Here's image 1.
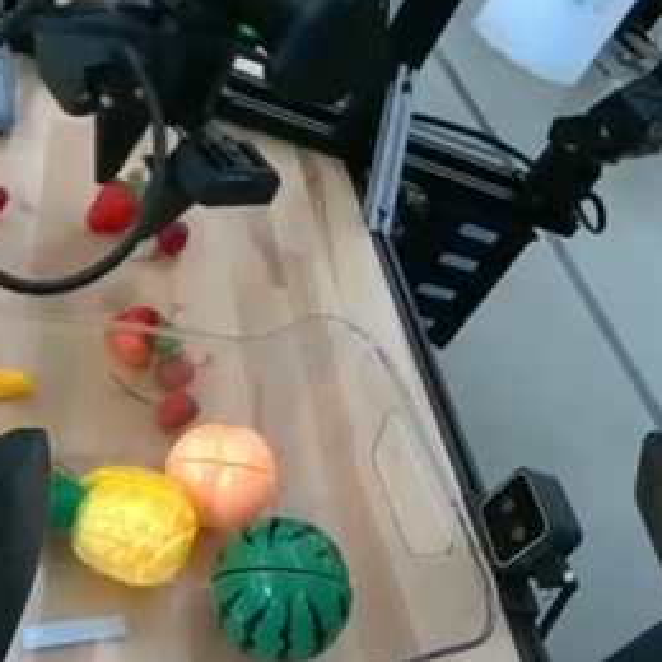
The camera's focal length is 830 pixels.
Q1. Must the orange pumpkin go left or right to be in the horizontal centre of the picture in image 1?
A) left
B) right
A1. B) right

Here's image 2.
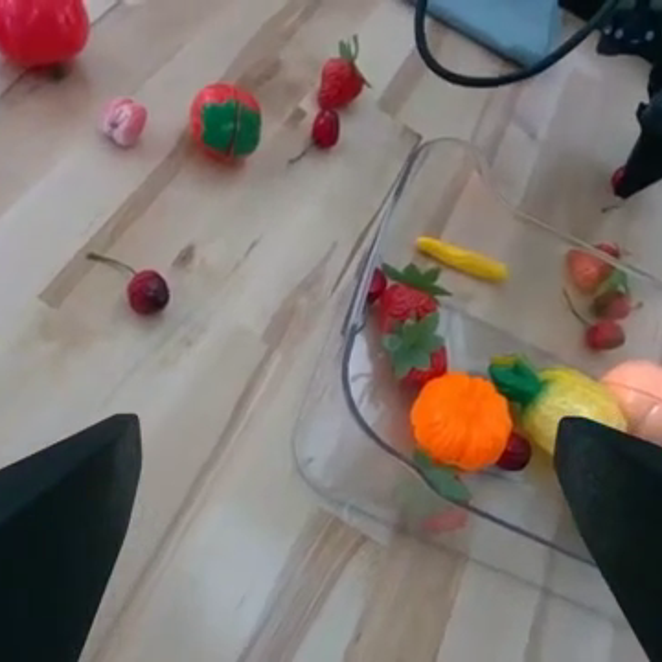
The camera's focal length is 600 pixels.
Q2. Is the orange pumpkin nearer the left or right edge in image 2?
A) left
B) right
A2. B) right

